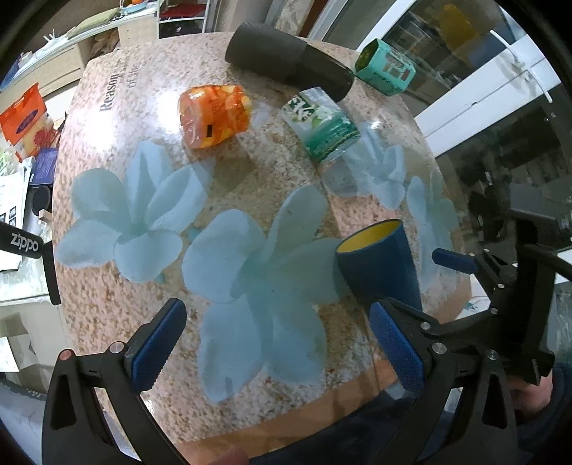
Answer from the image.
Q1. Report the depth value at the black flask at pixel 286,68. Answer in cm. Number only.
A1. 22.5

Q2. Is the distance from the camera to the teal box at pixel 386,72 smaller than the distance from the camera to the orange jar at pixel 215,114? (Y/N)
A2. N.

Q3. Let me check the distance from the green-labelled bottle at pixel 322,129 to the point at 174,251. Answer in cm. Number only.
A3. 19.1

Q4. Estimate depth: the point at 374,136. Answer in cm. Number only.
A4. 31.2

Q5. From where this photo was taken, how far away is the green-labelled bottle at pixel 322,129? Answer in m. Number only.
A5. 0.206

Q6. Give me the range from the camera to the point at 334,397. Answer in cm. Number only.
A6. 20.8

